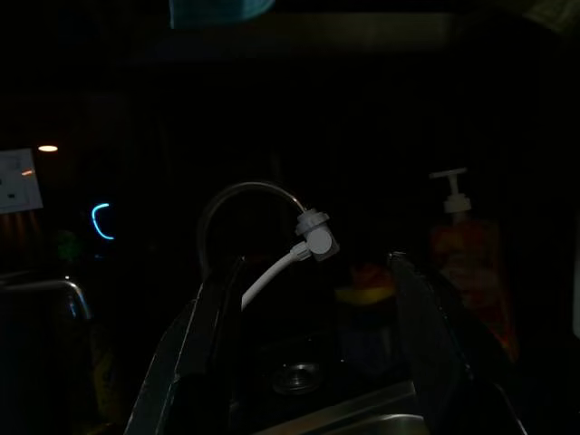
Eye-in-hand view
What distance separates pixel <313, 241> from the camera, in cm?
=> Roughly 41.8cm.
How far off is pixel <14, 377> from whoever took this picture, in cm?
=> Depth: 36.5cm.
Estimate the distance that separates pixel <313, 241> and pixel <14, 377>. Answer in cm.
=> About 33.7cm, straight-line.
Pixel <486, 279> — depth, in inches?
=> Close to 18.7in.
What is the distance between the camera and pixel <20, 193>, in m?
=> Roughly 0.488m.
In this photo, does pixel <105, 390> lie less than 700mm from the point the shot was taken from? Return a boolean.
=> true
